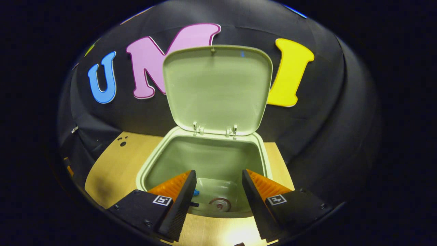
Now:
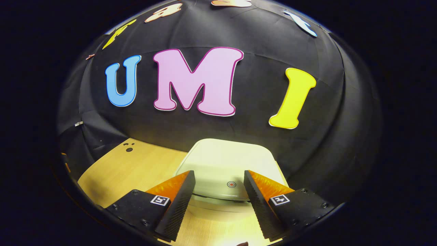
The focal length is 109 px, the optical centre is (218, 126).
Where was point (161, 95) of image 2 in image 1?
[138, 84]
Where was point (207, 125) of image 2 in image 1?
hidden
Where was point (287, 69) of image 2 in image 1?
[277, 40]
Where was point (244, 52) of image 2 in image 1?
[221, 25]
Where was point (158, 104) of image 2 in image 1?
[138, 93]
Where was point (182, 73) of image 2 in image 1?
[155, 57]
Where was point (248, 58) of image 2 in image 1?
[226, 31]
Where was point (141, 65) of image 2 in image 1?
[117, 60]
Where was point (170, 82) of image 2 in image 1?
[144, 69]
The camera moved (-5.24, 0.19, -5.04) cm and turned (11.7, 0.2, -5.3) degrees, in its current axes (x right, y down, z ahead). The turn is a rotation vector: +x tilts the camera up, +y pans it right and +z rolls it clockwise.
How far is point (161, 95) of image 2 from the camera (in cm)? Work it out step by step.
In image 1: (138, 84)
Lens distortion: too large to triangulate
Depth by eye ≈ 39.3 cm
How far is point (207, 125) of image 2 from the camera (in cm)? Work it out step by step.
In image 1: hidden, so can't triangulate
Depth by eye ≈ 46.5 cm
